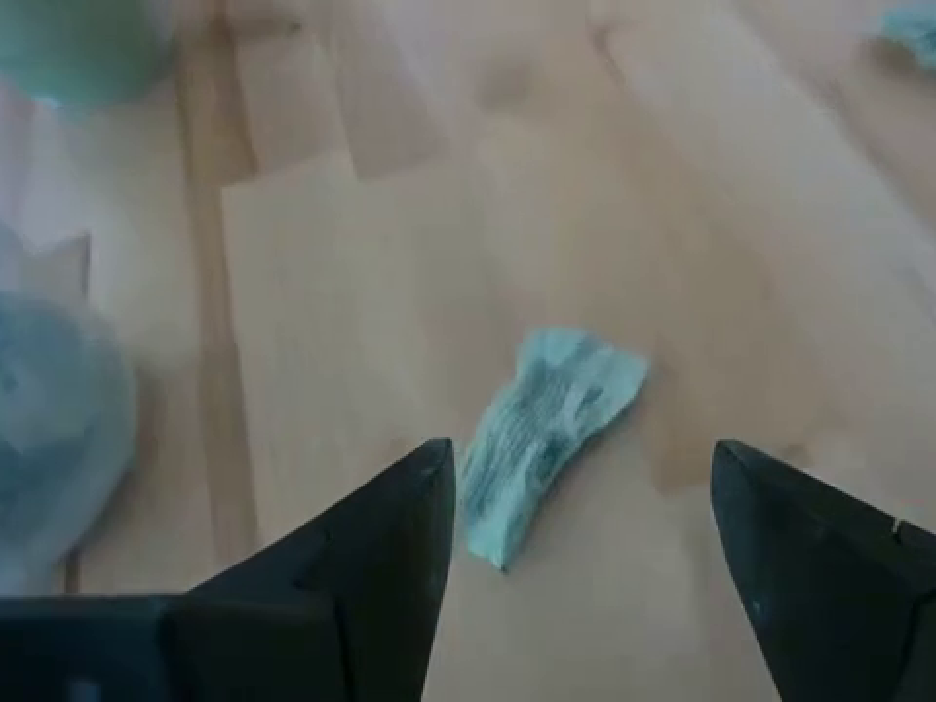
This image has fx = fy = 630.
In gripper terms, how much left/right and up/down until the tool tip points at the green mug? (Unit: inches)

6.3 in to the left and 3.2 in up.

Tell me whether the jaws would still fall short of the green mug once pushed 4 in along their axis.

Yep.

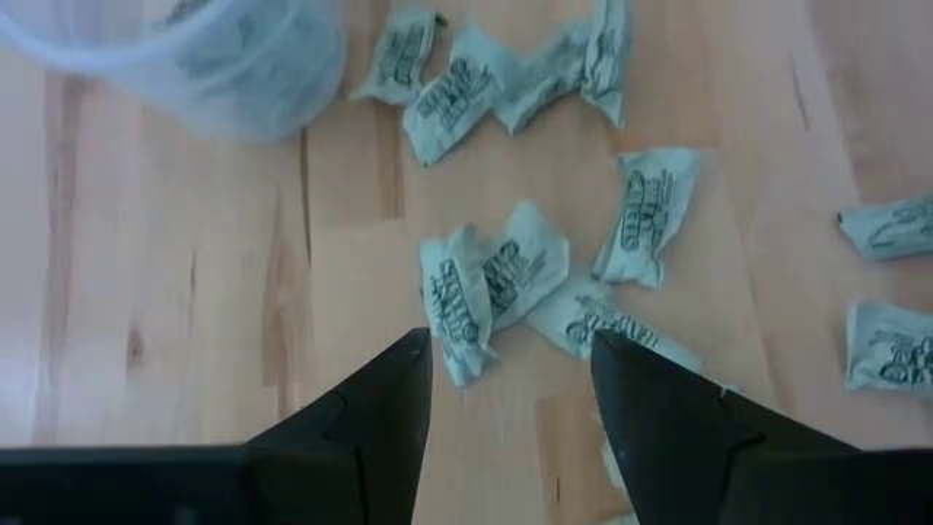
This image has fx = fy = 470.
In gripper terms, how much left/right and up/down until the tool tip points at the green-and-white sachet at (662,169)? (Unit: inches)

2.6 in to the right and 1.1 in up.

Tell me whether the jaws would still fall short of the green-and-white sachet at (662,169) once pushed 3 in along their axis.

Yep.

